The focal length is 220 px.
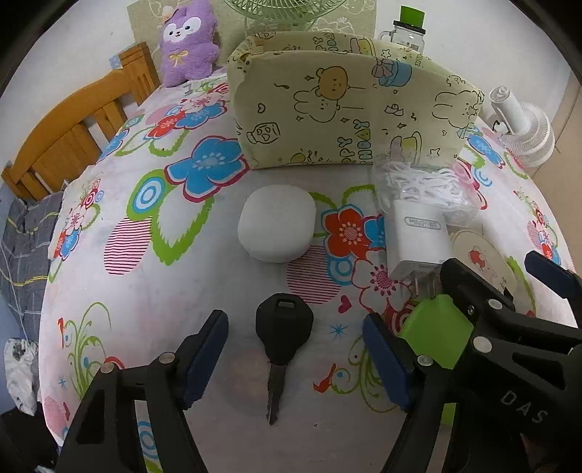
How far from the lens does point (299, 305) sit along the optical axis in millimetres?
118

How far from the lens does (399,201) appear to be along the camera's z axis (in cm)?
12.8

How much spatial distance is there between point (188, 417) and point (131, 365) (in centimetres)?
5.3

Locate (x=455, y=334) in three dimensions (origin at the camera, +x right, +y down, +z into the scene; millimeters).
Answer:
(98, 49, 103)

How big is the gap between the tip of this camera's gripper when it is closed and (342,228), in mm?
64

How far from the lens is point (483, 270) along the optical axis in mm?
114

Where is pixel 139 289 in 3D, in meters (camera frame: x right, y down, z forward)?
(-0.110, 0.025, 0.130)

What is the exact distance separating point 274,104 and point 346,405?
0.18 meters

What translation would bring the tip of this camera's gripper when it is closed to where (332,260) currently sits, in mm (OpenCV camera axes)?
(24, -31, 7)

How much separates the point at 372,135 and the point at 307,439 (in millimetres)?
202

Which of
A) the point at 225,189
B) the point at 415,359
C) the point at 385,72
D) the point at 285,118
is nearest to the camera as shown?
the point at 415,359

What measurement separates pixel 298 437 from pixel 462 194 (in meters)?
0.21

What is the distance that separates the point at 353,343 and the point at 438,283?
6.7 cm

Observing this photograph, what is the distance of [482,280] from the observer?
0.07 metres

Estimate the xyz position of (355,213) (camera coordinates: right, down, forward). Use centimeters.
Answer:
(4.4, -2.9, 15.3)

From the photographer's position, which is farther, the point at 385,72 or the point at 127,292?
the point at 127,292

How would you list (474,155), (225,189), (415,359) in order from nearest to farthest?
(415,359)
(225,189)
(474,155)

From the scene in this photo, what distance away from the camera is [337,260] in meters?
0.14

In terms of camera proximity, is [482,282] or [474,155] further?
[474,155]

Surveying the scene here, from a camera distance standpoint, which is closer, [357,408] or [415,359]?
[415,359]

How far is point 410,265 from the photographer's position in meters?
0.11

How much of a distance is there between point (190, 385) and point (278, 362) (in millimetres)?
55

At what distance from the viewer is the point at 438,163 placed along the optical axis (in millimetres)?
163

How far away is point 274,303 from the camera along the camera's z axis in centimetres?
11.8

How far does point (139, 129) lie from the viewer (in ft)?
0.80

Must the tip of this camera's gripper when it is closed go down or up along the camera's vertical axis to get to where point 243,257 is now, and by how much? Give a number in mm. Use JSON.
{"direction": "up", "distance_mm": 33}

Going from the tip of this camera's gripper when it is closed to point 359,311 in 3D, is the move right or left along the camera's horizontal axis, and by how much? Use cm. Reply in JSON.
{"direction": "right", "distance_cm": 3.8}
